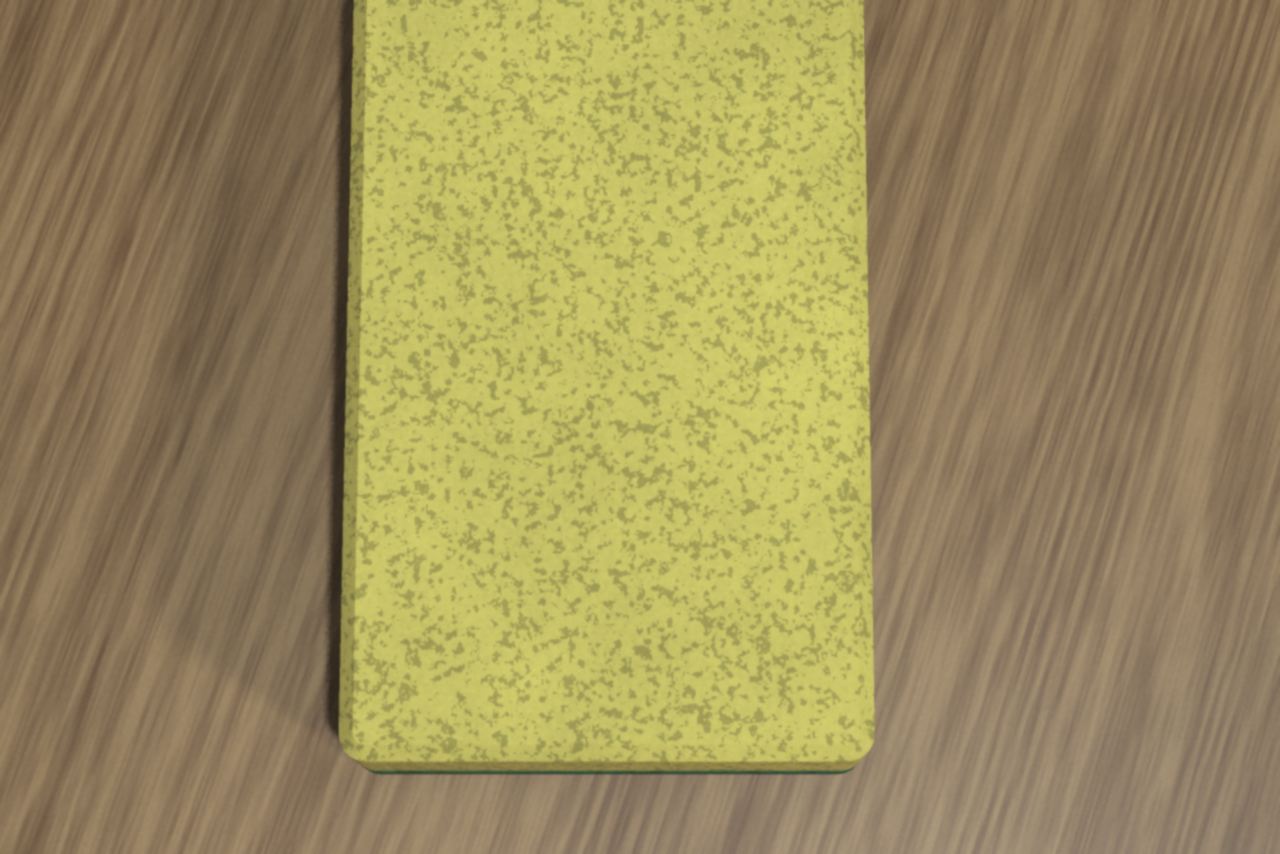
* **estimated depth of the sponge at [607, 390] (inches):** 15.2
* **estimated depth of the spot at [240, 99] (inches):** 16.6
* **estimated depth of the spot at [400, 429] (inches):** 15.2
* **estimated depth of the spot at [834, 322] (inches):** 15.3
* **estimated depth of the spot at [491, 167] (inches):** 15.5
